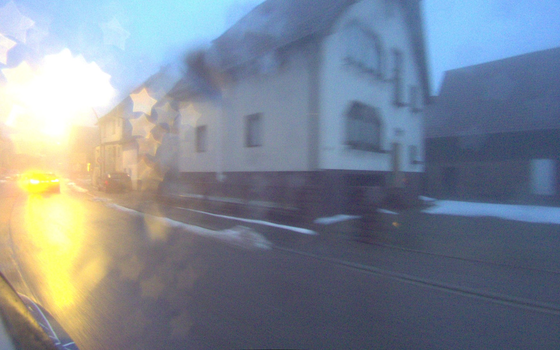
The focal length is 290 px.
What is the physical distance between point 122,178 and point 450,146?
2163 cm

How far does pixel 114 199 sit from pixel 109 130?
1472 centimetres

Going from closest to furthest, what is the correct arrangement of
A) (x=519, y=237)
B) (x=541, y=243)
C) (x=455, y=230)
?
(x=541, y=243)
(x=519, y=237)
(x=455, y=230)

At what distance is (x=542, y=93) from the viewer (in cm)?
1558

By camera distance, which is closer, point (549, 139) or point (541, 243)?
point (541, 243)

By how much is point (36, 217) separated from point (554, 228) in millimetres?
16693

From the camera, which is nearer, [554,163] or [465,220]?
[465,220]

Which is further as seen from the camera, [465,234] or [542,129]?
[542,129]

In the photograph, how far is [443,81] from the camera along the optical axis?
7.38ft

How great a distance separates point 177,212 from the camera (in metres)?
11.0

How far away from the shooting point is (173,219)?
30.9 ft

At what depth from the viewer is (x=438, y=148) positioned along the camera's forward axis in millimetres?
17853

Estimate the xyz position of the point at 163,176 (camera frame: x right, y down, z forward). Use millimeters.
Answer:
(-7263, 164, 18877)

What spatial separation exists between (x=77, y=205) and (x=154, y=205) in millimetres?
4444

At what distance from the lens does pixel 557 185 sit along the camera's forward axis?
14.3m

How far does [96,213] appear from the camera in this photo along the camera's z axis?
38.9ft

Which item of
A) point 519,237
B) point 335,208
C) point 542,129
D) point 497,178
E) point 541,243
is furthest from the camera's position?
point 497,178

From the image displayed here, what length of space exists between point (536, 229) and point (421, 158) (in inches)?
312

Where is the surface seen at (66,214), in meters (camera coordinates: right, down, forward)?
(-8.39, 1.56, 11.65)

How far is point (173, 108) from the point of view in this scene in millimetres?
2042

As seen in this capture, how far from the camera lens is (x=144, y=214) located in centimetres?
1092

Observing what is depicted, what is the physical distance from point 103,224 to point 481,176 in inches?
736

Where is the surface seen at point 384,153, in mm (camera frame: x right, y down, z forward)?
(4445, -802, 11836)
